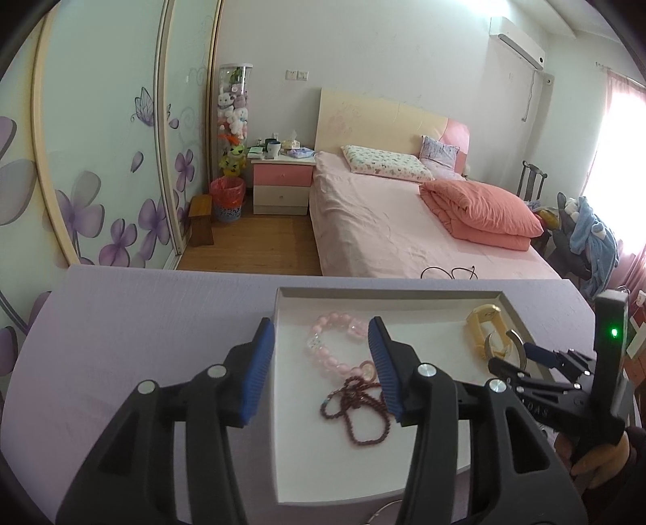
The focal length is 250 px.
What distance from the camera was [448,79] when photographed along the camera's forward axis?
5.214 feet

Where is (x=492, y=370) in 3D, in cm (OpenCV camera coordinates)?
(17.2, 10.7, 19.0)

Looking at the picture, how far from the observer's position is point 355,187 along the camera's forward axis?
142.7 centimetres

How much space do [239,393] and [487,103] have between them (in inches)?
115.48

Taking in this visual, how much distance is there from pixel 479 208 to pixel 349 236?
692 mm

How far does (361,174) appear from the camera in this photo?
1614 mm

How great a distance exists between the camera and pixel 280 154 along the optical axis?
5.609 feet

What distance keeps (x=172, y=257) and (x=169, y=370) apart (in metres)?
1.368

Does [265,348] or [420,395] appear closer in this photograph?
[420,395]

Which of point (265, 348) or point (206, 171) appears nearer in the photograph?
point (265, 348)

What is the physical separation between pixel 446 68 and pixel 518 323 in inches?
94.95

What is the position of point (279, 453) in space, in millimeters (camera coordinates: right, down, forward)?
(-34, 151, 153)

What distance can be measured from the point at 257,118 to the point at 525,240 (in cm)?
211.4

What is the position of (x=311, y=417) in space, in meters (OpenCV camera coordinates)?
(-0.009, 0.131, 0.183)

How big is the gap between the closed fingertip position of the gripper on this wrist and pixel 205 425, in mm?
85

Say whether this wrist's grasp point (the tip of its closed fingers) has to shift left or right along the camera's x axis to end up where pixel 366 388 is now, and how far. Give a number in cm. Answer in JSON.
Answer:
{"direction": "right", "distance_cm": 4.1}

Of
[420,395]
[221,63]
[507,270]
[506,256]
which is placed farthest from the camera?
[221,63]

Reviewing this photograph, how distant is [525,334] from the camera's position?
0.246 meters

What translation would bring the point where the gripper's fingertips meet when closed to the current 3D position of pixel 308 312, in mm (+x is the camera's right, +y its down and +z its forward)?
(-15, 18, 135)

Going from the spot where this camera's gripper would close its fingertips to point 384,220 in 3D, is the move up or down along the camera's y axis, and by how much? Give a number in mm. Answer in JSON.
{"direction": "up", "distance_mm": 243}

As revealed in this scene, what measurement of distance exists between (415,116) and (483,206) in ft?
4.045

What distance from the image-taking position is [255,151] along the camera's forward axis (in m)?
1.648

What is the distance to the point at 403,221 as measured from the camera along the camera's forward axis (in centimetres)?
117.4

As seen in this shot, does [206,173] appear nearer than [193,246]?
No

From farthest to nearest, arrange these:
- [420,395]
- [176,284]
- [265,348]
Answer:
1. [176,284]
2. [265,348]
3. [420,395]

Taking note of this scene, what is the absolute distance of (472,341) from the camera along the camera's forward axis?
10.45 inches

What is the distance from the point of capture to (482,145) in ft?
6.649
